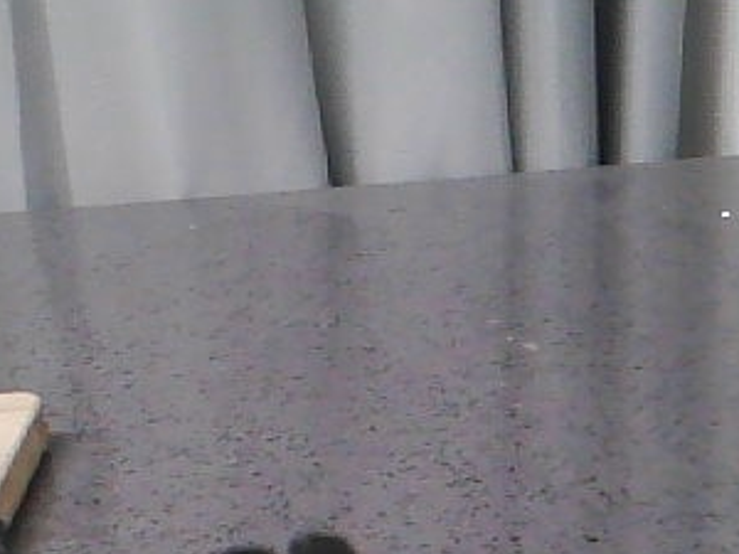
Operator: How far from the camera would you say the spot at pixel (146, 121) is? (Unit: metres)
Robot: 0.72 metres, roughly.
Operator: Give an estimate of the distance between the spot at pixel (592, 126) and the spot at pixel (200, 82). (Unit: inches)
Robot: Roughly 9 inches.
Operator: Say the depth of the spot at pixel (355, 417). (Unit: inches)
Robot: Approximately 16 inches.
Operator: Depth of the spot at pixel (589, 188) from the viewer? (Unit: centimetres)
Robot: I'd say 69 centimetres.
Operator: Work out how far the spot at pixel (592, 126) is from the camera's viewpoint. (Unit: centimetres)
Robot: Roughly 74 centimetres from the viewpoint.
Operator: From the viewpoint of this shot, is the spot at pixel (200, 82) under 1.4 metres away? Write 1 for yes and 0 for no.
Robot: 1
